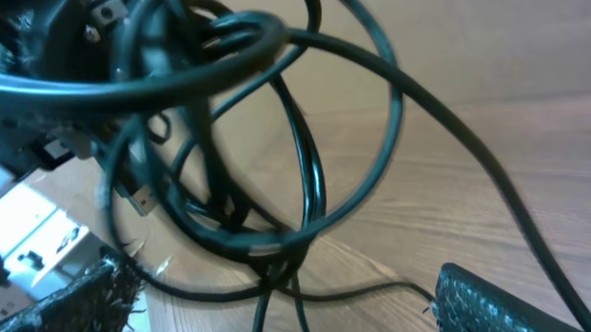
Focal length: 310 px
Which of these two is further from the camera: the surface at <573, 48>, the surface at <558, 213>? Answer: surface at <573, 48>
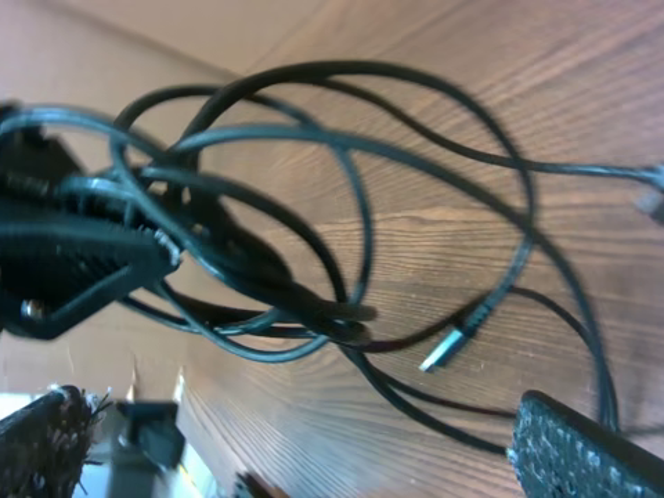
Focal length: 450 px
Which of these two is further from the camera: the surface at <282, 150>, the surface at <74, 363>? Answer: surface at <74, 363>
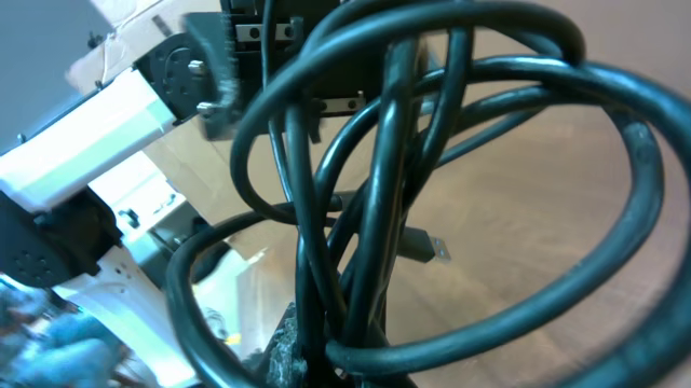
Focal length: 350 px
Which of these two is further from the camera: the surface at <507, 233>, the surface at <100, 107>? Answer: surface at <507, 233>
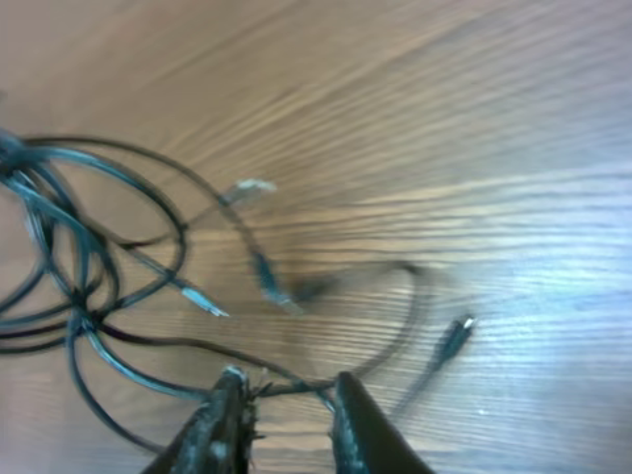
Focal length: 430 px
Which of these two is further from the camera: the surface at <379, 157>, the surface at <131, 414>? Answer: surface at <131, 414>
